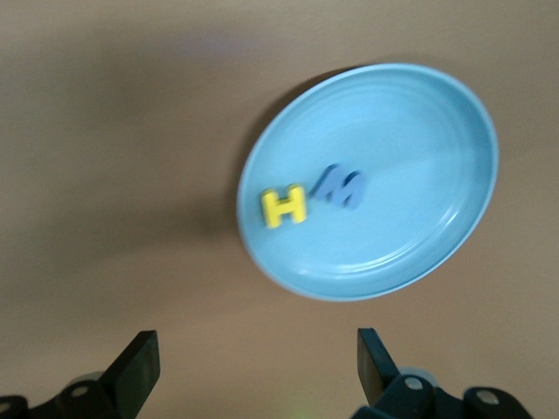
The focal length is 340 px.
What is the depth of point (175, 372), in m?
0.358
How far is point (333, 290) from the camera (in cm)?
29.9
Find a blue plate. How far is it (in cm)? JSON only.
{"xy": [404, 127], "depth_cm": 24.7}
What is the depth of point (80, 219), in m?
0.255
